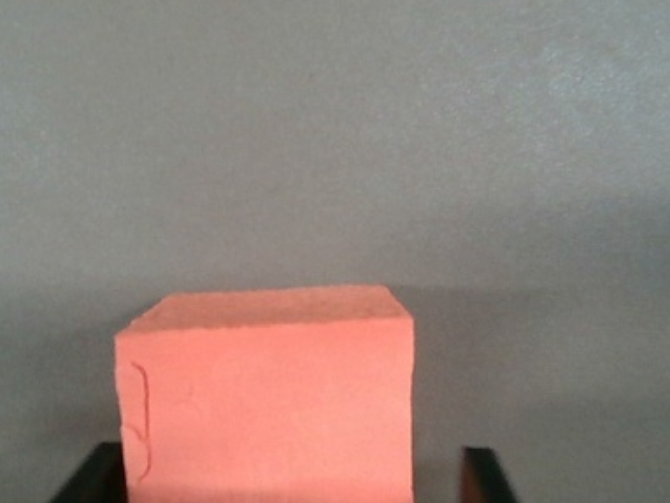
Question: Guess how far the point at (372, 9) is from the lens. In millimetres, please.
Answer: 180 millimetres

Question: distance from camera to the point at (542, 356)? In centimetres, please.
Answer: 18.8 centimetres

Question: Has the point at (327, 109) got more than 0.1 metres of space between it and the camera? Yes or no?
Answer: Yes

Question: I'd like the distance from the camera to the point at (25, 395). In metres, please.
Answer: 0.183 metres

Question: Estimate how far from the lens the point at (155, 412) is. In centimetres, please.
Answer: 12.7 centimetres

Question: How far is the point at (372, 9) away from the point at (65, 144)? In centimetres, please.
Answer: 8.9 centimetres

